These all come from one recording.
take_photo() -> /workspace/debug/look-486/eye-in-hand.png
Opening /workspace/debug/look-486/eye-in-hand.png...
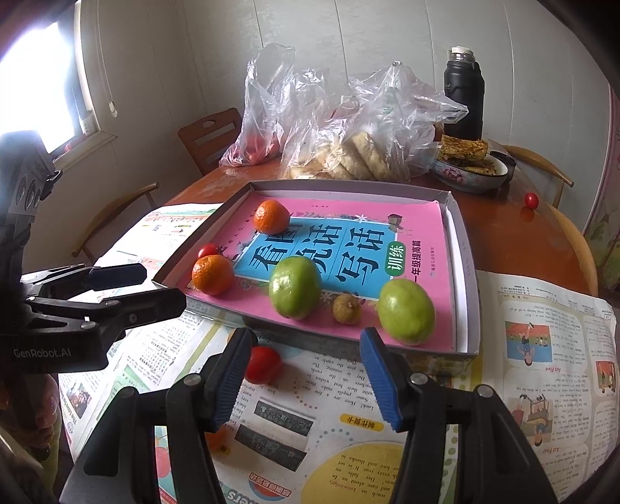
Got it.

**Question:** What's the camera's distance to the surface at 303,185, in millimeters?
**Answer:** 336

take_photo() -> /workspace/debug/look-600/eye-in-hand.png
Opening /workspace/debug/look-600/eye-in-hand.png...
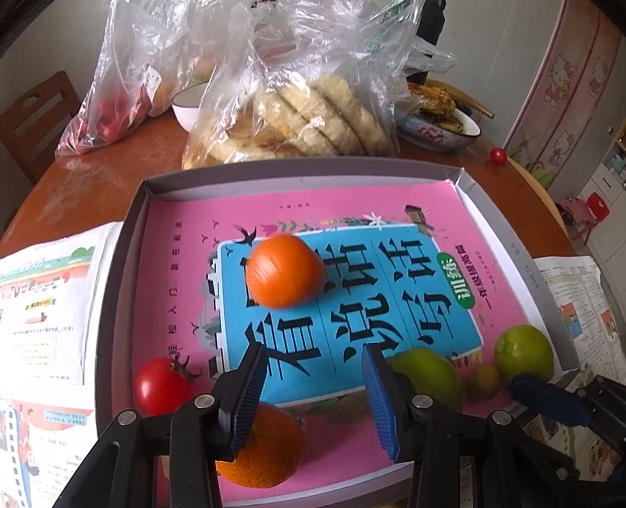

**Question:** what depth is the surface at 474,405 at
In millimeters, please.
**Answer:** 128

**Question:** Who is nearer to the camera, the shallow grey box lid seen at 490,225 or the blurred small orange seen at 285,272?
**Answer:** blurred small orange

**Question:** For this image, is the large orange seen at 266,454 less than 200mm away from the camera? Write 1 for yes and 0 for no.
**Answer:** 1

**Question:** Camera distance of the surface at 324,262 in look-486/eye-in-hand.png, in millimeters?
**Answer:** 240

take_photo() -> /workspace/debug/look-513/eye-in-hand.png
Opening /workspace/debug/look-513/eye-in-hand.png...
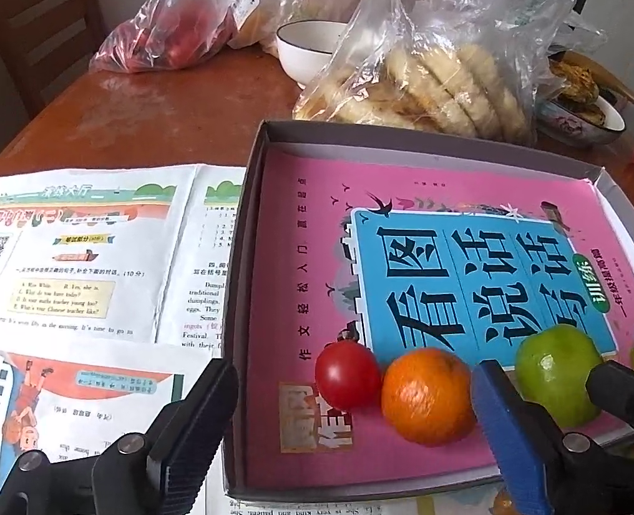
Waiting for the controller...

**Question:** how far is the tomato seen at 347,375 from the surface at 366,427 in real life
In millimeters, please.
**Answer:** 31

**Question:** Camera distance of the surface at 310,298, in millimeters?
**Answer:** 198

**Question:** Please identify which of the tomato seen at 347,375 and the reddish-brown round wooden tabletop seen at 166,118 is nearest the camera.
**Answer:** tomato

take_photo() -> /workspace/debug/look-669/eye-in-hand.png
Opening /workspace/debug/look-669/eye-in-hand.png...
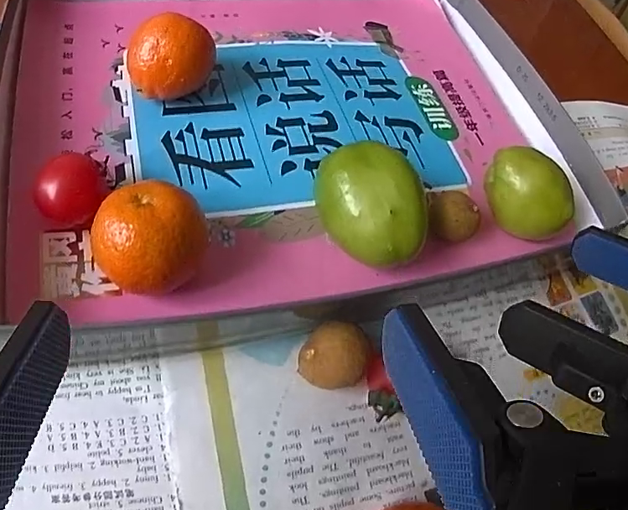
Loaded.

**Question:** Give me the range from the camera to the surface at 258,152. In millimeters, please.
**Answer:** 239

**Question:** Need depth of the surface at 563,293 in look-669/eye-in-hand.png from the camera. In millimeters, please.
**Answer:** 259

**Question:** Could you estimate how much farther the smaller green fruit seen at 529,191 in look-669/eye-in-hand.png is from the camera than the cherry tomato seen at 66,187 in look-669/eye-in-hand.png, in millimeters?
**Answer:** 53

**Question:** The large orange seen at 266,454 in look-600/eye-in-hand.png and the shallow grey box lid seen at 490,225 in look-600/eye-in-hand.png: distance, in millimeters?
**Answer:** 256

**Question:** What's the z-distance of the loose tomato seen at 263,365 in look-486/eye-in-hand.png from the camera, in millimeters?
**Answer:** 157

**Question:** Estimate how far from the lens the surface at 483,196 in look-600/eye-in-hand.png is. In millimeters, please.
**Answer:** 225

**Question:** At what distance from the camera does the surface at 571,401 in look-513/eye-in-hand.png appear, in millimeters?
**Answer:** 135

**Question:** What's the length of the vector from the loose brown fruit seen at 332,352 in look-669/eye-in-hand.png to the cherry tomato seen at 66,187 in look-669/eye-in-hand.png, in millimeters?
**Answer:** 115

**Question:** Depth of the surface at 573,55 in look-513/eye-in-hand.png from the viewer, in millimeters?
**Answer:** 895

